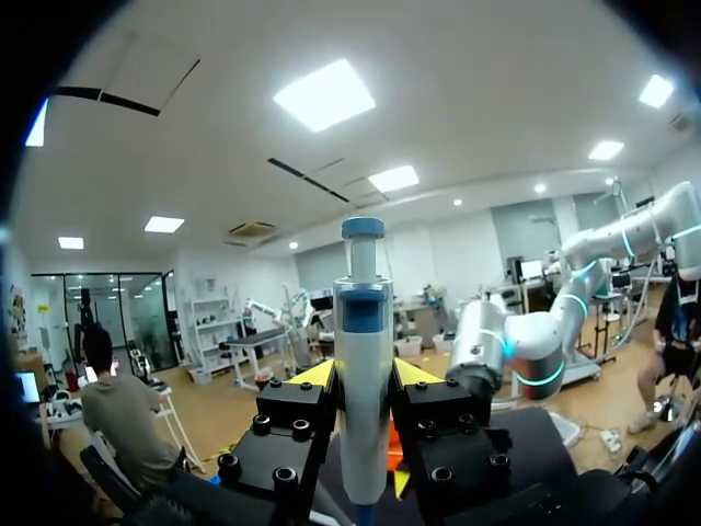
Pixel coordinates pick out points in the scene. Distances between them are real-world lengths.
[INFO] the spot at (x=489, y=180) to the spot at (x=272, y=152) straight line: 3.2 m.
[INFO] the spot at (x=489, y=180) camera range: 3.1 m.
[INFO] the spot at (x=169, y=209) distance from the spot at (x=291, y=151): 1.9 m.
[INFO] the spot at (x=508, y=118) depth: 1.6 m.
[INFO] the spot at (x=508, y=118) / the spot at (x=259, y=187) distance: 3.0 m.
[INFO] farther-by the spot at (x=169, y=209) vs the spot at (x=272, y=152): 0.3 m.
